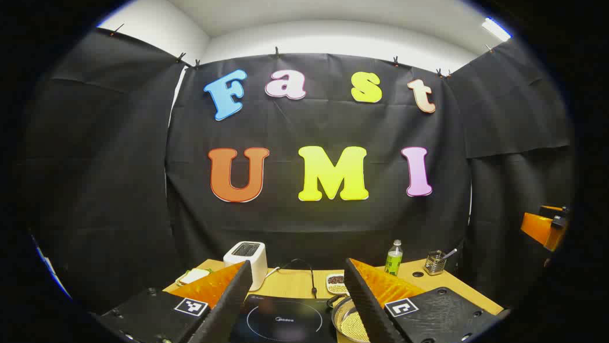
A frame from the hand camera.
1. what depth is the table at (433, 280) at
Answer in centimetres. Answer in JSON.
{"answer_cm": 44.7}
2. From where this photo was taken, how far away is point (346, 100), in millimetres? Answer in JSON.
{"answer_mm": 938}
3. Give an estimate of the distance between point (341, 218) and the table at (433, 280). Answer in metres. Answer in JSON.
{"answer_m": 0.525}
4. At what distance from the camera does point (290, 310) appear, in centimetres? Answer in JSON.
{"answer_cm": 36.5}
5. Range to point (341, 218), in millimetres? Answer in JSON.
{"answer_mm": 813}
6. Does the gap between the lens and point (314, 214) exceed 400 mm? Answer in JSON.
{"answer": true}
